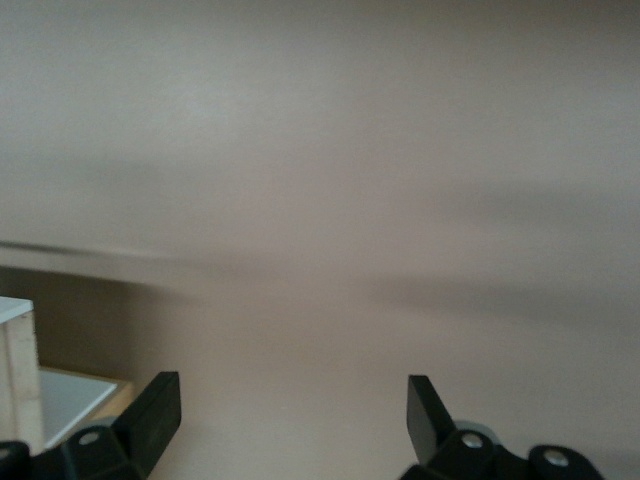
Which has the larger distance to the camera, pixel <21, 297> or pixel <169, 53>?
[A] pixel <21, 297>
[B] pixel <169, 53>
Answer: [A]
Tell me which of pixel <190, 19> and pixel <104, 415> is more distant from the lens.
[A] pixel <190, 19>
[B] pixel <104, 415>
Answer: [B]
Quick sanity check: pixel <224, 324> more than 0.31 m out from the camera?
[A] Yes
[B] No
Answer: [A]
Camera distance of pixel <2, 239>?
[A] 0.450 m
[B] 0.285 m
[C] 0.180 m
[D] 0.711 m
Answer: [A]
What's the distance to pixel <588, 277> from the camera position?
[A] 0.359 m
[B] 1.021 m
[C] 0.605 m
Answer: [A]
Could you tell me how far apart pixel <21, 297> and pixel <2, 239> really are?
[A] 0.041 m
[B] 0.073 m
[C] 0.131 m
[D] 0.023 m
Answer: [B]
